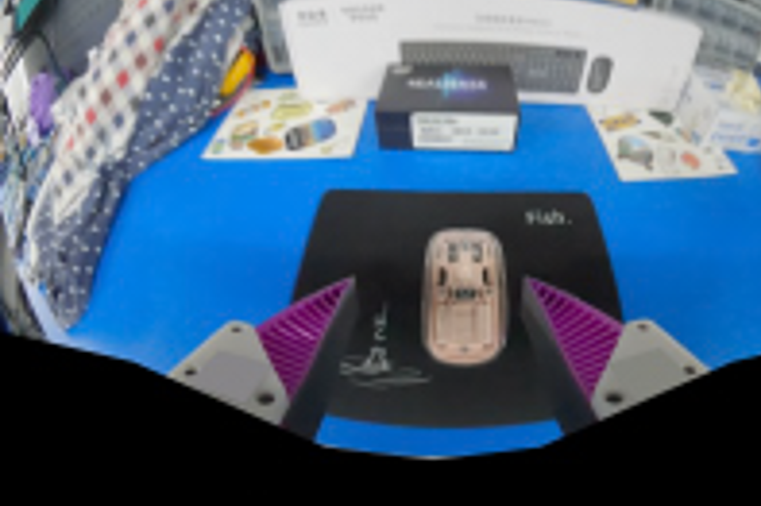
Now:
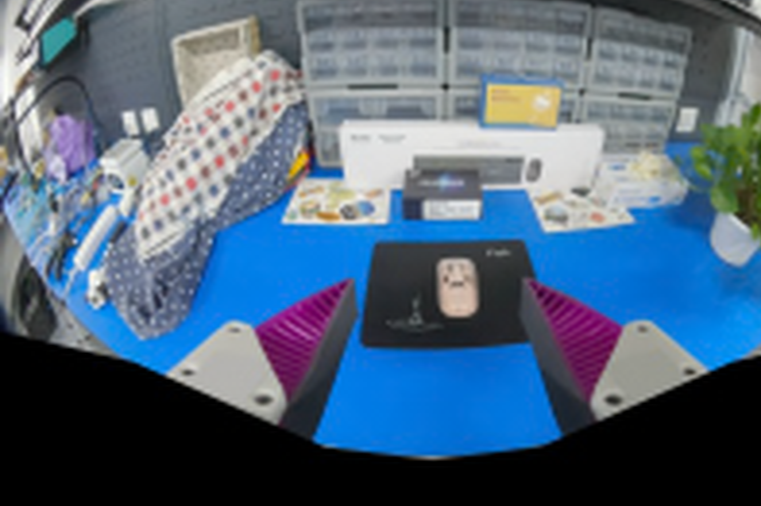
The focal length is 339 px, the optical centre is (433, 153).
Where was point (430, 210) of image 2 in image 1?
[424, 131]
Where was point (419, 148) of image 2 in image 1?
[409, 29]
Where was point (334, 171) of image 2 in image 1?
[288, 78]
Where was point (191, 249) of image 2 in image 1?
[96, 207]
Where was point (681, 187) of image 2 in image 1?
out of view
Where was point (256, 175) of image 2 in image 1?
[171, 91]
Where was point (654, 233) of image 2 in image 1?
[752, 192]
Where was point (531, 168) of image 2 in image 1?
[595, 69]
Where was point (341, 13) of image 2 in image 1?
out of view
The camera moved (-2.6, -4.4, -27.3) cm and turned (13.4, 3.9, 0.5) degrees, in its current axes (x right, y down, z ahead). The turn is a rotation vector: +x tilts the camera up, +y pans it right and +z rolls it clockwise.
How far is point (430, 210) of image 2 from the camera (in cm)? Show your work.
In image 1: (424, 131)
Lens distortion: small
With the camera's turn undone = (424, 131) rotated by (-13.4, -3.9, -0.5) degrees = (401, 211)
Shift in x = 401 - 430 = -29 px
Pixels from centre = 401 - 433 = -32 px
Depth = (focal length * move right - pixels from centre * move ahead) / shift = (339 * (-2.6) - (-32) * (-27.3)) / (-29) = (-881.4 - 873.6) / (-29) = -1755 / (-29) = 60.5 cm
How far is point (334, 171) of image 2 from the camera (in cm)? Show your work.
In image 1: (288, 78)
Lens distortion: too large to triangulate
Depth ≈ 76.0 cm
